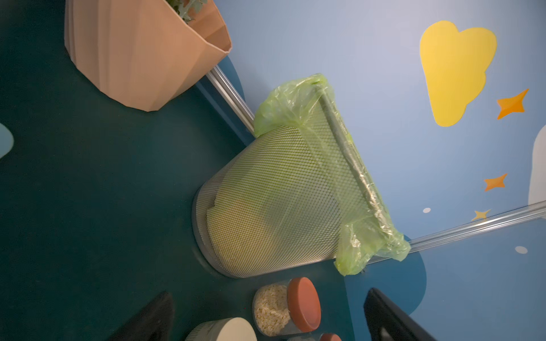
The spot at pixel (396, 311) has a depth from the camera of 7 cm.
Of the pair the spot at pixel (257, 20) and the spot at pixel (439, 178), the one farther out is the spot at pixel (439, 178).
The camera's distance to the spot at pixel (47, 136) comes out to 22 cm.
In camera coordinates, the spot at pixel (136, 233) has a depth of 26 cm.
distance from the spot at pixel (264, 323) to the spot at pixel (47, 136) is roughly 39 cm
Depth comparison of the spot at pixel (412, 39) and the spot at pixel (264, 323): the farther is the spot at pixel (412, 39).
